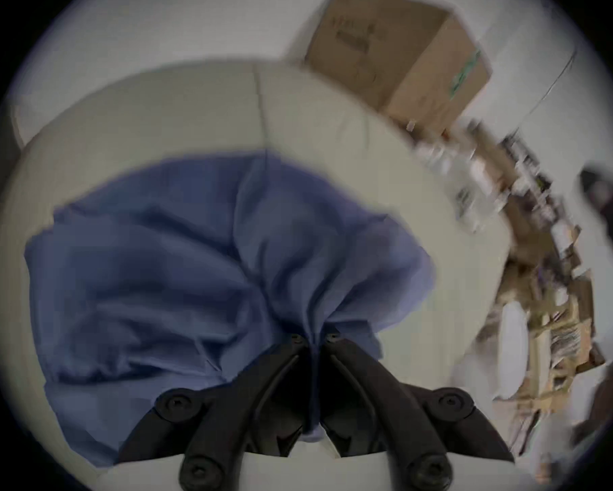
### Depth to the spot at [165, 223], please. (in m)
0.140 meters or so.

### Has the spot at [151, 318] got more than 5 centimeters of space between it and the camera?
Yes.

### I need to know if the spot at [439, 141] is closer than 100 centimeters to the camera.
Yes.

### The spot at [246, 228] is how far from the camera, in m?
0.153 meters.

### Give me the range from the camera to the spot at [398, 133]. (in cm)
It's about 35.1 centimeters away.

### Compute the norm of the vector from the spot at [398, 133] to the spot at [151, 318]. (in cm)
Roughly 50.4 centimeters.

